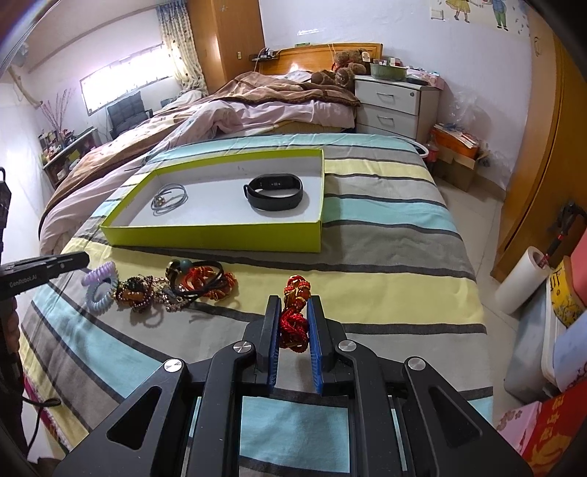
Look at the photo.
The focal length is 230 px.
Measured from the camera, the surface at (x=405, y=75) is 809 mm away.
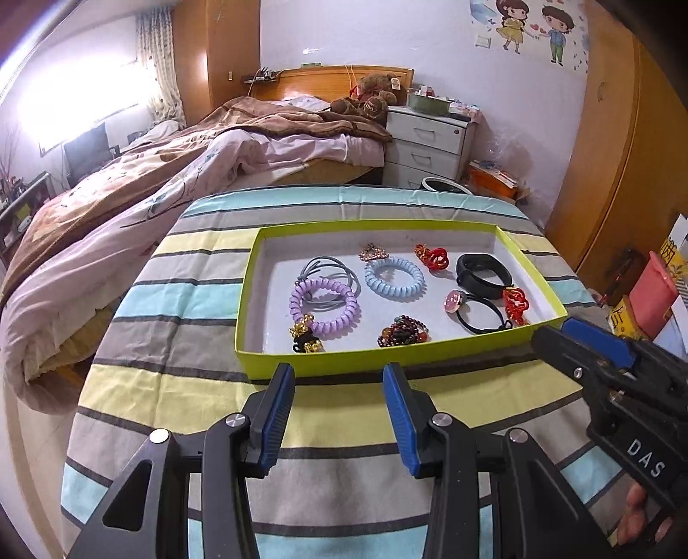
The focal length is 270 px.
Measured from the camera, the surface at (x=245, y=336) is 176 mm away.
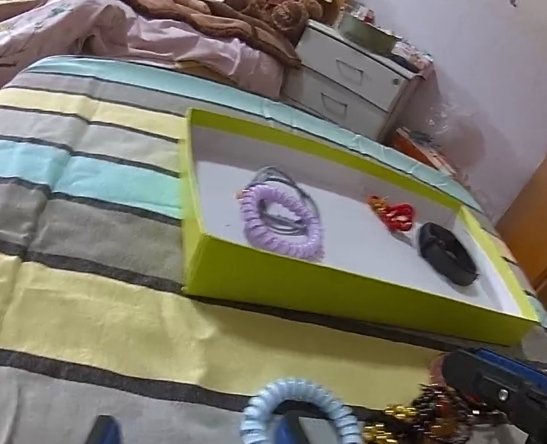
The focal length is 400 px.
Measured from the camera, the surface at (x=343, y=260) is 250 mm away.
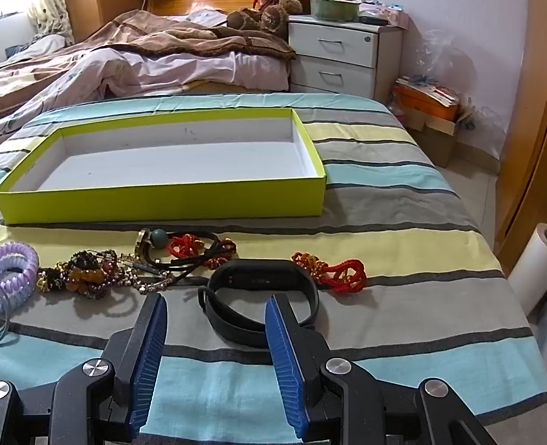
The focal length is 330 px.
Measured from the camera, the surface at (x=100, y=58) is 749 mm away.
